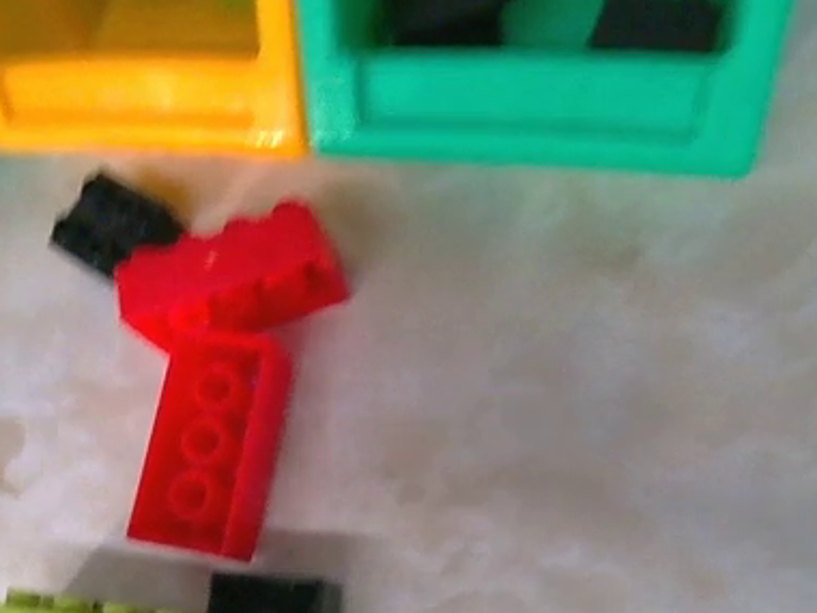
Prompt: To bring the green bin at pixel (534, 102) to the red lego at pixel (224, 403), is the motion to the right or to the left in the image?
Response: Left

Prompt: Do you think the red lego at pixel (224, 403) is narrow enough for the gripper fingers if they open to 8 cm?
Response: Yes

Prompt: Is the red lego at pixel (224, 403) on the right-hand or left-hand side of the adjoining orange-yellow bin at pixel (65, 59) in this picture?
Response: Right

